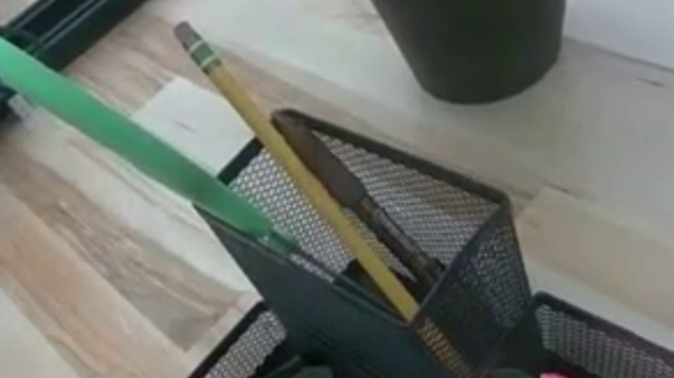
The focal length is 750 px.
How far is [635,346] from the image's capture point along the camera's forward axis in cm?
23.9

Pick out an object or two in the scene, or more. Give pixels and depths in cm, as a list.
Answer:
- yellow pencil [291, 160]: 26.1 cm

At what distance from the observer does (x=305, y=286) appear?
24.5 centimetres

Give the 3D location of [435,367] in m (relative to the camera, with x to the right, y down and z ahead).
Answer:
(0.031, 0.057, 0.236)

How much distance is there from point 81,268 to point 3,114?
187 millimetres

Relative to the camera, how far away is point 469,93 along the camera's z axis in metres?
0.40

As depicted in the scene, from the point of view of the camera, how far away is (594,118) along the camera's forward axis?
0.38 meters

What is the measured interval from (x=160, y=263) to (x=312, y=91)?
0.14 metres

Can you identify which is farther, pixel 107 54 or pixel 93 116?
pixel 107 54

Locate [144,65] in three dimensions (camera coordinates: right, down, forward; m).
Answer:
(-0.135, -0.085, 0.540)

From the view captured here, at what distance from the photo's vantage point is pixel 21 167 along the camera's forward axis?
0.50m

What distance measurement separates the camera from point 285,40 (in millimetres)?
507

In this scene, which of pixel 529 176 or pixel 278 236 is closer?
pixel 278 236

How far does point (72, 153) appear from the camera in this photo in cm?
49.7

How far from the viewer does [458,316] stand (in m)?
0.23

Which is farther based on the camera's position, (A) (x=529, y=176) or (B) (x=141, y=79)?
(B) (x=141, y=79)

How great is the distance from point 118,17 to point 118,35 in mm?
21

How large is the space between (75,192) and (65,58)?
0.15 meters
